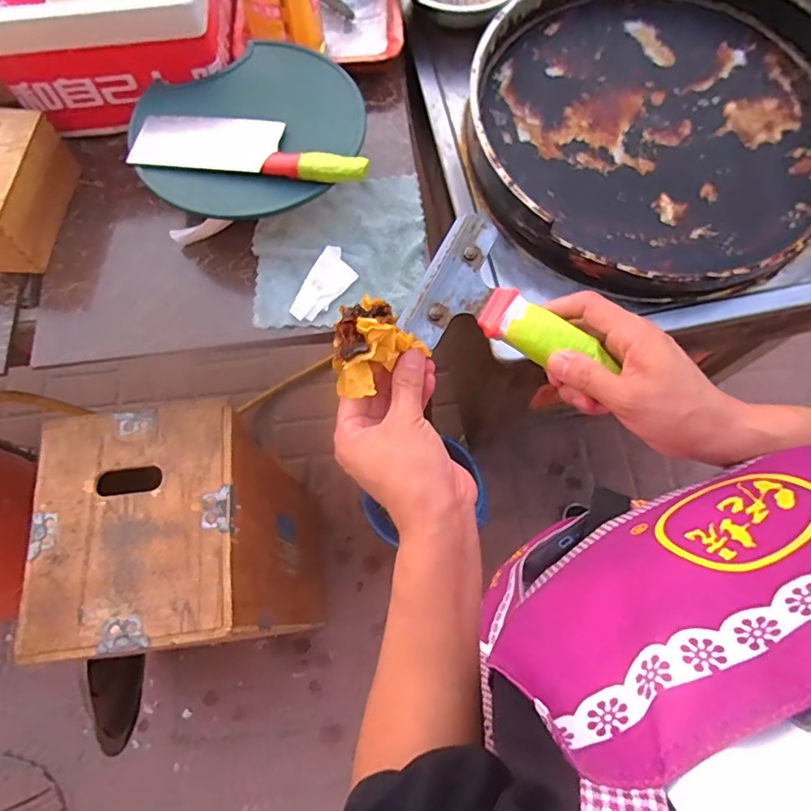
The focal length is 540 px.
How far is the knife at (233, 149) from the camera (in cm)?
68.1
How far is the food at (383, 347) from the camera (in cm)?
35.4
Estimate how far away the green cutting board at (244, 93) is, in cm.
71.0
